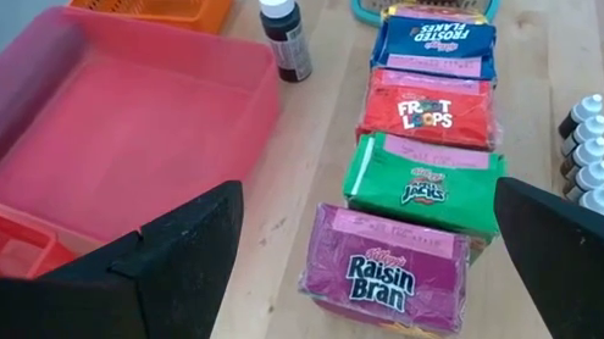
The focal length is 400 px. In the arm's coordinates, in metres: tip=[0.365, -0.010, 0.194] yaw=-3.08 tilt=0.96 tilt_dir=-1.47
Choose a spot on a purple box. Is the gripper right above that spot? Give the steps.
Purple box: pixel (384, 281)
Going straight down, the gripper lands at: (365, 267)
Offset right in the picture ~ 0.008 m
Offset up in the picture ~ -0.005 m
Picture right, in the arm's axes = (cos(yaw), sin(yaw)) = (cos(-3.08), sin(-3.08)) = (-0.998, -0.062)
Picture up, in the arm's axes = (-sin(yaw), cos(yaw)) = (0.062, -0.998)
Move = offset right * picture right + offset up * picture up = 0.008 * (-0.998, -0.062) + (-0.005) * (0.062, -0.998) = (-0.008, 0.004) m
New position = tip + move = (0.365, -0.010) + (-0.008, 0.004) = (0.357, -0.006) m
Distance to move = sqrt((-0.008)**2 + 0.004**2) = 0.009 m
Lined up (within 0.02 m)? 0.009 < 0.02, so yes
